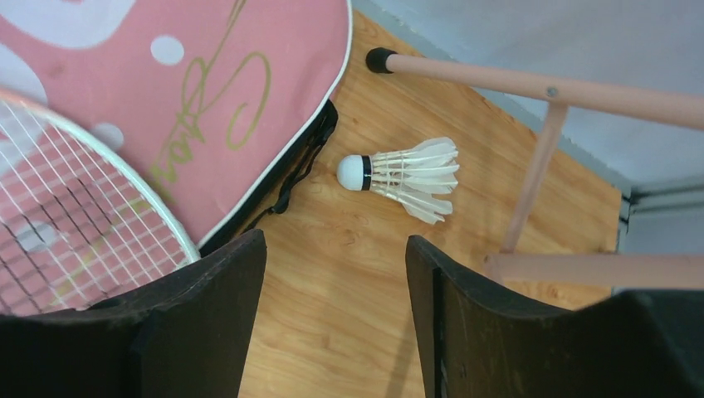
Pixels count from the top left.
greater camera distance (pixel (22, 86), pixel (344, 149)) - pixel (344, 149)
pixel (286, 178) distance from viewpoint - 24.5 centimeters
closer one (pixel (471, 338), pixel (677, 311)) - pixel (677, 311)
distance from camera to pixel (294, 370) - 23.9 centimeters
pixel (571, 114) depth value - 39.1 centimeters
